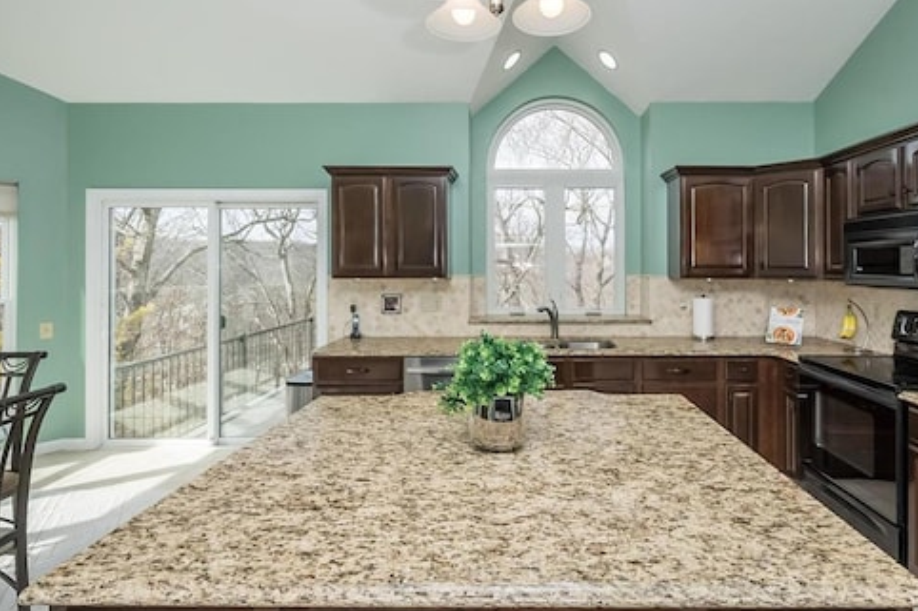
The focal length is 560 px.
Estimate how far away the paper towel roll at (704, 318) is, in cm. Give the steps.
Endpoints: (702, 295), (703, 341)
True size: about 36.2 cm
Size in pixels = sqrt((703 - 702)^2 + (341 - 295)^2) = 46 px
Distance = focal length * true size / size in pixels = 560 * 36.2 / 46 = 440.7 cm
